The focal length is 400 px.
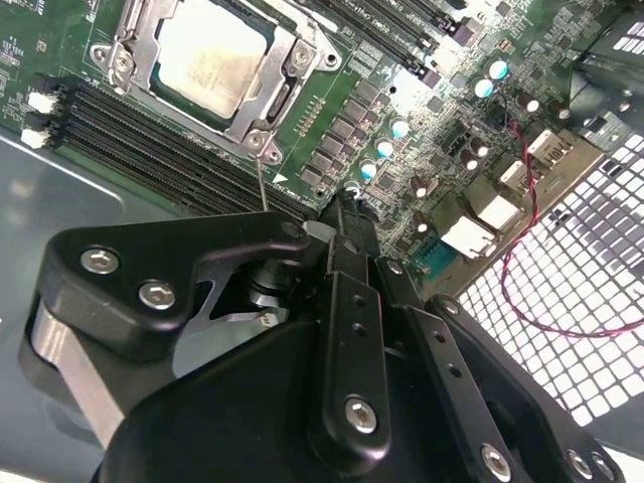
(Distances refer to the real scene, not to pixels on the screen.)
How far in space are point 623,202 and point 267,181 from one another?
0.16m

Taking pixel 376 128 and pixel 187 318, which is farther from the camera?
pixel 376 128

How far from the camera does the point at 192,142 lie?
0.21 meters

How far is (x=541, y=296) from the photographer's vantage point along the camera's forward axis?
16.2 cm

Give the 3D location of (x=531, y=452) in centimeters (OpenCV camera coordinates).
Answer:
(4.4, 4.4, 8.1)

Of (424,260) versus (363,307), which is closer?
(363,307)

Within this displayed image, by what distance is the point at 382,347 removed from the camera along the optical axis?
0.08 metres

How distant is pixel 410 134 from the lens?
202 millimetres

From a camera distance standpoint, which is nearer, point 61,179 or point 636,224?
point 636,224

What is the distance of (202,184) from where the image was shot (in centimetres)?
22.1

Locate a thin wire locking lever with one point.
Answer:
(262, 187)

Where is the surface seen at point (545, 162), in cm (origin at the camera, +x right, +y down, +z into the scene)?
(10.8, -3.7, 19.0)

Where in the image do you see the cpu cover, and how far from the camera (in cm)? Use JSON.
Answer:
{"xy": [287, 75], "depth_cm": 18.5}

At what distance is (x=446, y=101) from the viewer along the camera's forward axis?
0.19 metres

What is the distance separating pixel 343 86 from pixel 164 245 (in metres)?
0.14

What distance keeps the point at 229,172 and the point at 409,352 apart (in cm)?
15.5

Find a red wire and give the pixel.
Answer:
(504, 276)

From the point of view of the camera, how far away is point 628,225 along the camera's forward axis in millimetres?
144

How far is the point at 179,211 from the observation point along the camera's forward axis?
231 mm
